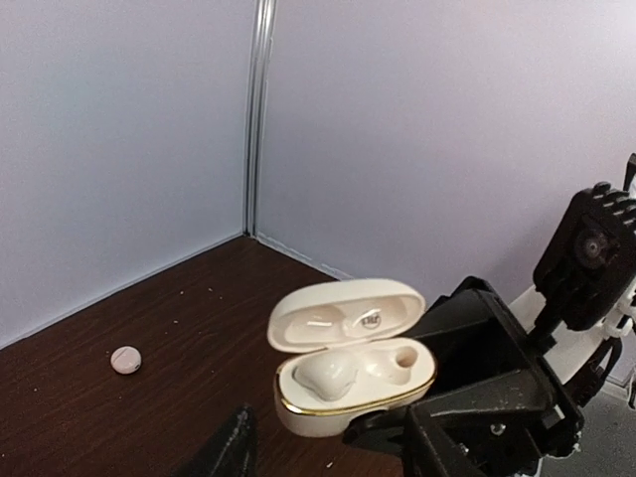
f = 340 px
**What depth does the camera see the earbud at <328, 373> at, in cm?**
About 8.8 centimeters from the camera.

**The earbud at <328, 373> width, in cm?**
Probably around 1.5 centimeters.

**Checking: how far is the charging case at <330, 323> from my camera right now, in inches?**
About 4.1 inches.

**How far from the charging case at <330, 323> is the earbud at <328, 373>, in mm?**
20 millimeters or so.

